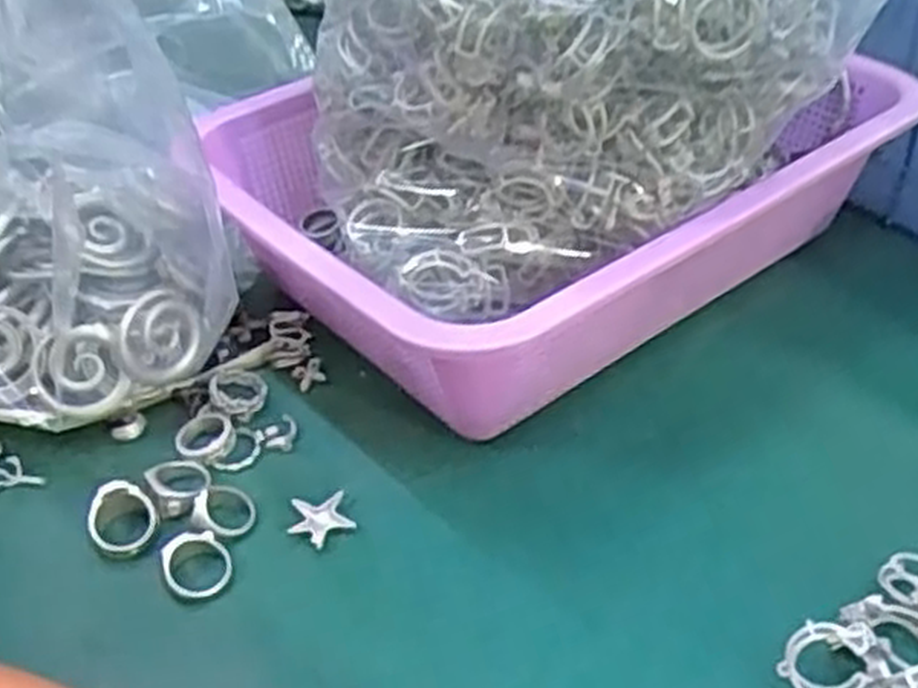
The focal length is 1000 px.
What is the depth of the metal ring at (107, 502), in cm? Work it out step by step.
Opposite edges: (123, 479), (123, 557)
Actual size ≈ 2.9 cm
Size in the image = 557 - 479 = 78 px
Distance = focal length * actual size / size in the image = 1000 * 2.9 / 78 = 37.2 cm
